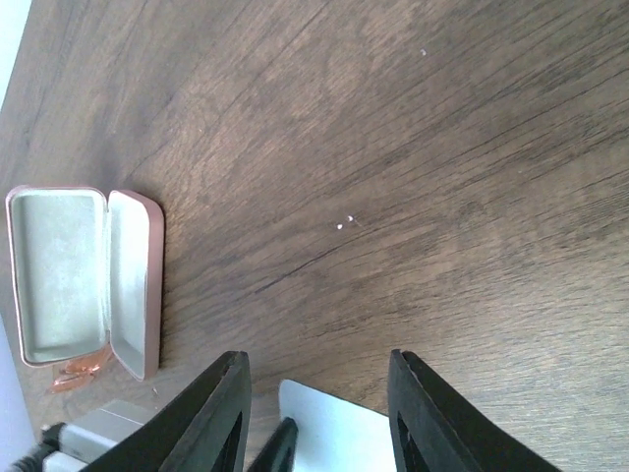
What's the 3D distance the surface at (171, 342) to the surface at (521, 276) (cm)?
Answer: 28.1
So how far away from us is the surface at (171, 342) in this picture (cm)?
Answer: 32.8
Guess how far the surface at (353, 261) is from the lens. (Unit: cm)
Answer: 19.9
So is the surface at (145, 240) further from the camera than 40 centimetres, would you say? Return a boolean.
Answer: False
